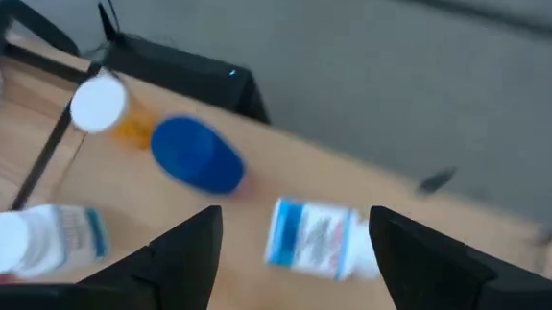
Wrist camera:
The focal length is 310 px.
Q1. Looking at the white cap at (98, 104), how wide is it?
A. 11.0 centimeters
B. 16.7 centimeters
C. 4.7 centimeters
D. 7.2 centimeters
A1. C

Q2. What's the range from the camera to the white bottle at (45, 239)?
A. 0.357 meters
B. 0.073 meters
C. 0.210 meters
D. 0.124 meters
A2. C

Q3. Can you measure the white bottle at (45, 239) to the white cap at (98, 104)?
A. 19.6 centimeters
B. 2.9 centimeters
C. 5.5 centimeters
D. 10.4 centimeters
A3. D

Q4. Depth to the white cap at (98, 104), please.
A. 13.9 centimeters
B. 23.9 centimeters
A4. B

